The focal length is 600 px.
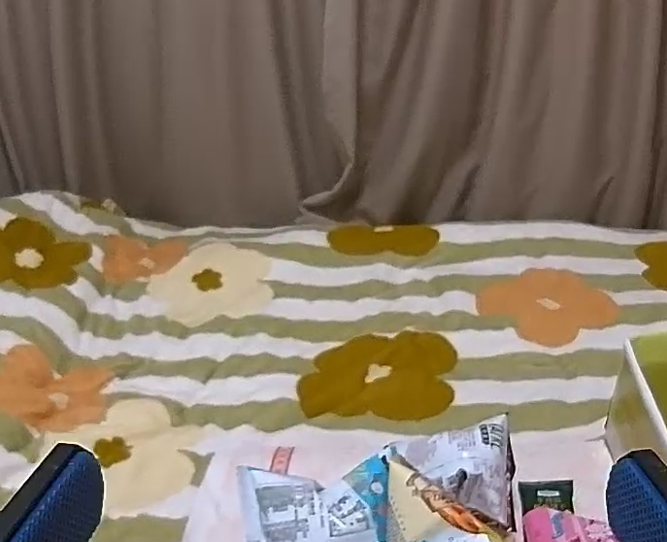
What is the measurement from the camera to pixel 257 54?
1.368m

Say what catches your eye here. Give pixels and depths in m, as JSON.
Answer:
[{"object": "bed", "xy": [259, 319], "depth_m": 1.212}, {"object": "foil snack bags", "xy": [370, 530], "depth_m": 0.388}]

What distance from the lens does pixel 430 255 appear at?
4.604 ft

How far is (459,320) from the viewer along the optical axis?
116.9 cm

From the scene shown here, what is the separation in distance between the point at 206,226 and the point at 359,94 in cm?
55.5

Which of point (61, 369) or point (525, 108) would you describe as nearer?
point (61, 369)

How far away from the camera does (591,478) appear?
1.776ft

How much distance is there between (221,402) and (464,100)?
0.952m

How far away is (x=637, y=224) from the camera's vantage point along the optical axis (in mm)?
1535

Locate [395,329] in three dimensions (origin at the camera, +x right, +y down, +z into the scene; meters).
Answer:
(0.120, 0.113, 1.155)

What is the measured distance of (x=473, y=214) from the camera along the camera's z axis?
1.562 m

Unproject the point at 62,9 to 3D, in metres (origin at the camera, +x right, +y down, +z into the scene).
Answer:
(-0.680, -0.652, 1.285)

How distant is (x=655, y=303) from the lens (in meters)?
1.153

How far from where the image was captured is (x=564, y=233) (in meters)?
1.467

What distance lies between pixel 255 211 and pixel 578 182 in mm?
863

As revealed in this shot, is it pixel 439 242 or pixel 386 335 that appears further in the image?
pixel 439 242

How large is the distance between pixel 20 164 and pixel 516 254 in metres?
1.338

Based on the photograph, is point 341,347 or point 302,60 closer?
point 341,347
